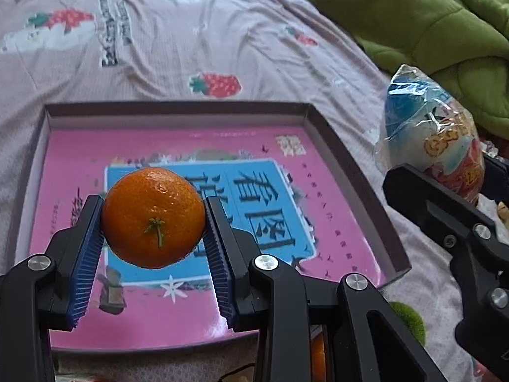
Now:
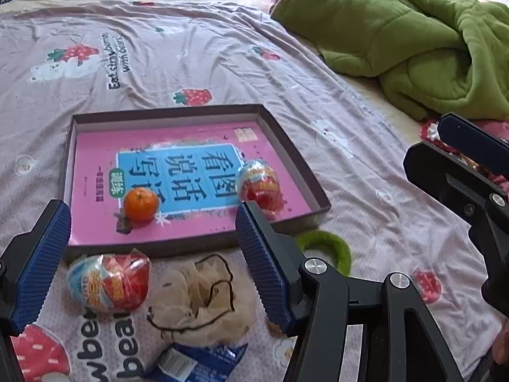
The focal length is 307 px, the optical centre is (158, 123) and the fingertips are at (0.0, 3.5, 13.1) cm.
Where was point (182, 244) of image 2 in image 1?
[206, 348]
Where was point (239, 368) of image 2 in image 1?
out of view
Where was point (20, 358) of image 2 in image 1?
out of view
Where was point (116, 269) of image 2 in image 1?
out of view
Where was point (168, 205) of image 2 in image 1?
[184, 265]
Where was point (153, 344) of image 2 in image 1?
out of view
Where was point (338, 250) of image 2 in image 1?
[412, 331]
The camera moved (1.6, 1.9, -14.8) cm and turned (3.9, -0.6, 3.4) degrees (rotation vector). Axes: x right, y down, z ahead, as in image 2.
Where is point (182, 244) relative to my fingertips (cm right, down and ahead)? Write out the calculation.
Match in image 1: (206, 348)
Lens distortion: too large to triangulate
Depth by eye ≈ 29.1 cm
Right of the camera ≈ 2.4 cm
Down from the camera ≈ 12.1 cm
Offset = (right, down, depth) - fingertips = (2.4, 12.1, 29.1) - (0.0, 3.5, 13.1) = (2.4, 8.6, 16.0) cm
Between the fingers? no
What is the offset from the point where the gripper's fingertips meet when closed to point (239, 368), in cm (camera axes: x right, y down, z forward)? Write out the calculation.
Match in image 1: out of view, so can't triangulate
Depth by eye ≈ 19.5 cm
Right of the camera ≈ 7.0 cm
Down from the camera ≈ 21.2 cm
Offset = (right, down, depth) - fingertips = (7.0, 21.2, 19.5) - (0.0, 3.5, 13.1) = (7.0, 17.7, 6.4) cm
Between the fingers? no
